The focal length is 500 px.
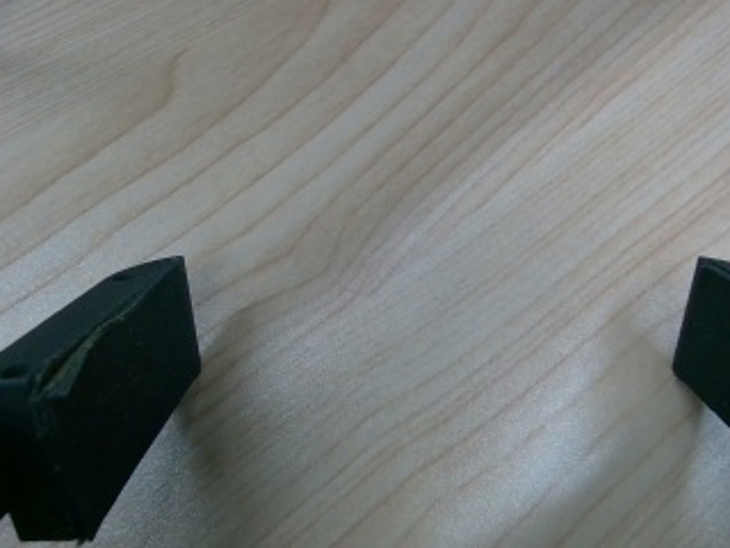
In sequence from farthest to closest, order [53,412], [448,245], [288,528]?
[448,245]
[288,528]
[53,412]

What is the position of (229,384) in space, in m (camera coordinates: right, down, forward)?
(-0.028, 0.023, 0.105)

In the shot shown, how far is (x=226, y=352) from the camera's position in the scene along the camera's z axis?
10.8cm

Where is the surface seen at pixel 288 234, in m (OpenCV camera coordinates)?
(-0.018, -0.010, 0.120)

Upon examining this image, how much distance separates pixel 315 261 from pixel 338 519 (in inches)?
2.15

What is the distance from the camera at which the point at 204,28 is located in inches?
5.93

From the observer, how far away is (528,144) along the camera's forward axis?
128mm

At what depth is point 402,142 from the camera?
13.0 cm

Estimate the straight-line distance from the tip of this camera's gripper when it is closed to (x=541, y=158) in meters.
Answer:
0.05

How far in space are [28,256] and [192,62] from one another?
6.8 cm

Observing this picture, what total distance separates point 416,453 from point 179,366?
48 millimetres

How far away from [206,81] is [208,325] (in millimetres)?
73

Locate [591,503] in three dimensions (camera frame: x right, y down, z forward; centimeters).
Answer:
(4.4, 4.4, 9.2)

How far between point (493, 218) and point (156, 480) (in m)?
0.09

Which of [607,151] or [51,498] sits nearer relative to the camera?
[51,498]

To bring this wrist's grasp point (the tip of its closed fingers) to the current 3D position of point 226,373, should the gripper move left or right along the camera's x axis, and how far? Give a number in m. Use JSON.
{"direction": "left", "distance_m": 0.046}

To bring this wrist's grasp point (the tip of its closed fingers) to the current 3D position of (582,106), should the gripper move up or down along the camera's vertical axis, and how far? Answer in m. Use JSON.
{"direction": "up", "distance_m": 0.048}

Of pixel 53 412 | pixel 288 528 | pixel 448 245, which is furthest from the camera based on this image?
pixel 448 245

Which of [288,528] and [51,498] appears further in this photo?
[288,528]

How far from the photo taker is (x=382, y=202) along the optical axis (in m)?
0.12

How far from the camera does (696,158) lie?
0.407 ft

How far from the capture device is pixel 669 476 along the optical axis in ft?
0.31

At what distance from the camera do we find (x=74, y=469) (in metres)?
0.06

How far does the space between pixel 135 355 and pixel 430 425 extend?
0.186ft

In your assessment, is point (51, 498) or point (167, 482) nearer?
point (51, 498)

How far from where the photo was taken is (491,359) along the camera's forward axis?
0.10 metres

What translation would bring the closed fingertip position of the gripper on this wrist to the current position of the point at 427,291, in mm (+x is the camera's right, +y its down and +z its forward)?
(-2, 2, 1)
